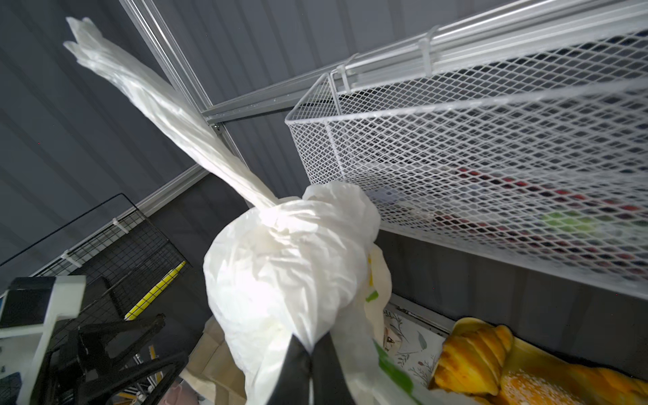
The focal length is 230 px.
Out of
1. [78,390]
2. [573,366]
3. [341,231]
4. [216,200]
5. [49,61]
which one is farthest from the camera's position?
[216,200]

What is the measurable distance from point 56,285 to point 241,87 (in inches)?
14.79

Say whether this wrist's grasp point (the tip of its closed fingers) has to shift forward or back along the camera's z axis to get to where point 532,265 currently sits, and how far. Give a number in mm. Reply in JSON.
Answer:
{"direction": "forward", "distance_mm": 41}

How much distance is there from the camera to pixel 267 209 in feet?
0.353

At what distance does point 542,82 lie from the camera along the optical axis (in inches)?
6.15

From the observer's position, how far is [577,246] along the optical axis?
12.8 centimetres

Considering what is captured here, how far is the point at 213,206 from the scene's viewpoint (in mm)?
625

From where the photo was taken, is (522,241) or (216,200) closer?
(522,241)

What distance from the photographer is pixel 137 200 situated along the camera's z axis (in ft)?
1.651

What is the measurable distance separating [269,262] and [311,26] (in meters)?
0.294

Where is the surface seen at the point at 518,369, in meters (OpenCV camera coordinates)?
(0.296, 0.231, 0.326)

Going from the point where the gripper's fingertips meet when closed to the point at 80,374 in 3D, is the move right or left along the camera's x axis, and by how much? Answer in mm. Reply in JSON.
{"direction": "left", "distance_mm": 221}

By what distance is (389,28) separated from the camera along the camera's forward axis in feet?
0.754

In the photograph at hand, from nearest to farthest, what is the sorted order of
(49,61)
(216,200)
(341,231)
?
(341,231), (49,61), (216,200)

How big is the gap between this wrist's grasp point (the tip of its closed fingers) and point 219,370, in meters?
0.318

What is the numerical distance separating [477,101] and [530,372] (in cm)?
40.6

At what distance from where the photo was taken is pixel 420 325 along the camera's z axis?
45.4 cm

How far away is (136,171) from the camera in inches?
19.57

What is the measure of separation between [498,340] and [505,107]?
415mm

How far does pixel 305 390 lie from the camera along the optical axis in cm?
5.9

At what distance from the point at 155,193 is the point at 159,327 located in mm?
321

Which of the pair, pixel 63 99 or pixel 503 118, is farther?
pixel 63 99

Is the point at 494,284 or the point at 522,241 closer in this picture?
the point at 522,241

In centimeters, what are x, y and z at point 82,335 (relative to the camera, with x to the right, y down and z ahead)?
(-25.3, 14.3, 24.9)

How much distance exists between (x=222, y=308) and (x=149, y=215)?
1.692 ft

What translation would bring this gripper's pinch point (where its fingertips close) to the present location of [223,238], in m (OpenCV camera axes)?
(-0.042, -0.032, 0.016)

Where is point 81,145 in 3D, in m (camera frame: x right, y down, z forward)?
(-0.442, -0.094, 0.434)
